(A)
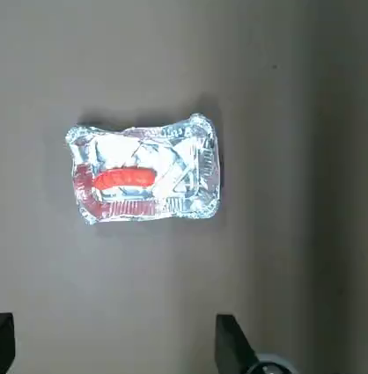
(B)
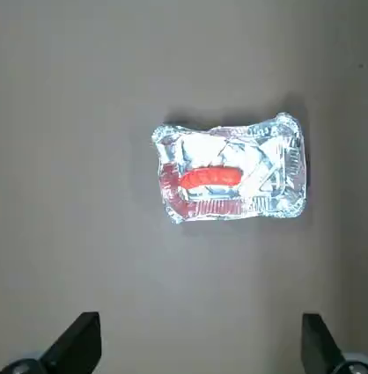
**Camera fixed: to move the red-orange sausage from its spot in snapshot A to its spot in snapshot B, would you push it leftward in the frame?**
no

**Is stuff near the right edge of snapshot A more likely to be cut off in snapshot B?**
yes

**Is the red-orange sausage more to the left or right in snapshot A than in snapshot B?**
left

